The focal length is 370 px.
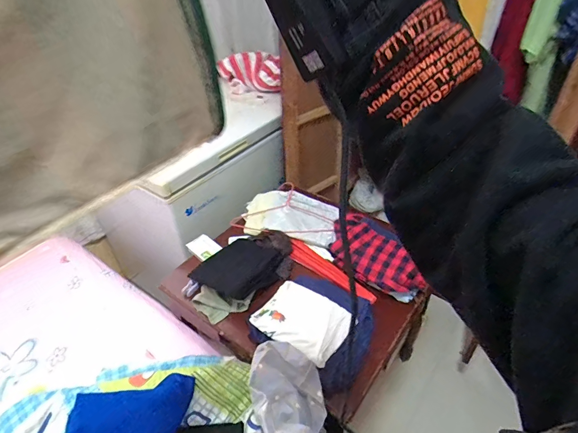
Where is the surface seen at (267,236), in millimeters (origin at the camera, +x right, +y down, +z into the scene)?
(-69, 64, 1195)

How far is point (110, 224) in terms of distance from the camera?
175.2cm

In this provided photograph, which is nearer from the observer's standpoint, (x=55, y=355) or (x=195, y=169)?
(x=55, y=355)

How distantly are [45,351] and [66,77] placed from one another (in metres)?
1.14

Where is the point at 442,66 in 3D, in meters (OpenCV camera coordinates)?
(0.096, -0.095, 0.231)

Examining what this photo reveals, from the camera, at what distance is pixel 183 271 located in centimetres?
110.9

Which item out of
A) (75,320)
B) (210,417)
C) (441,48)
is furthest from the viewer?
(75,320)

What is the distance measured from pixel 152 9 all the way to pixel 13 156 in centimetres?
14.6

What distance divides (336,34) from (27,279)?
150.4 cm

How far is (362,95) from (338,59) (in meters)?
0.03

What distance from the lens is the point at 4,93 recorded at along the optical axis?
233 mm

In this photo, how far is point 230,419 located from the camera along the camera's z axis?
84.7 cm

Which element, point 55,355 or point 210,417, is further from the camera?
point 55,355

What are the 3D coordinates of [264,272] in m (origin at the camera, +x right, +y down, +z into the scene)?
(-0.073, 0.166, 1.081)

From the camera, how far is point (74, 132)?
0.903 ft

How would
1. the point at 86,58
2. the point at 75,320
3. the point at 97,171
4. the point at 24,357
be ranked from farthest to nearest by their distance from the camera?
the point at 75,320
the point at 24,357
the point at 97,171
the point at 86,58

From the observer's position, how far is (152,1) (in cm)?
27.3

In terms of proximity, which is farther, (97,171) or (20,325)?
(20,325)

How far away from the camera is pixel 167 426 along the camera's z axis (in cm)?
80.7

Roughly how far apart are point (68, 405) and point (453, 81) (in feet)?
3.25

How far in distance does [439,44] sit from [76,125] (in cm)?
26.1

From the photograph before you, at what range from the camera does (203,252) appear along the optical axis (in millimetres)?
1157

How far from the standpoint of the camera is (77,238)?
1.70 meters
